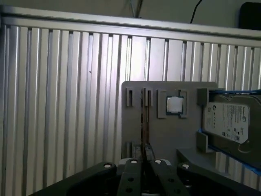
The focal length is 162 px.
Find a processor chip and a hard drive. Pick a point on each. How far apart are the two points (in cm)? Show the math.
Processor chip: pixel (175, 104), depth ≈ 32.5 cm
Hard drive: pixel (228, 118), depth ≈ 26.5 cm
Offset across the image ≈ 7.6 cm
Depth offset = 32.5 - 26.5 = 6.0 cm
Straight-line distance = √(offset across the image² + depth offset²) = √(7.6² + 6.0²) = 9.7 cm
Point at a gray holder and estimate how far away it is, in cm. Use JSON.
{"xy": [163, 137], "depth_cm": 33.7}
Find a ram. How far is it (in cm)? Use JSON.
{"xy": [143, 118], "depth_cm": 33.1}
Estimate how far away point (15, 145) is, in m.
0.32
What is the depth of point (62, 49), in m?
0.32
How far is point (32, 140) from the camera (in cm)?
32.3
